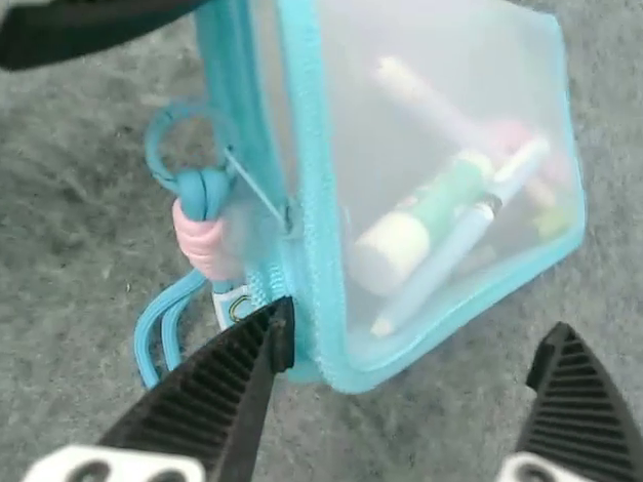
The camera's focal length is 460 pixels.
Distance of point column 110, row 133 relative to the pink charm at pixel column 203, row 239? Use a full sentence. Taking depth into account, the pink charm at pixel column 203, row 239 and point column 110, row 133 are 3.5 inches apart.
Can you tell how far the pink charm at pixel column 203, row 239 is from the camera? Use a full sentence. The pink charm at pixel column 203, row 239 lies at roughly 5.6 inches from the camera.
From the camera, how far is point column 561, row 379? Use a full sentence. Point column 561, row 379 lies at roughly 3.9 inches from the camera.
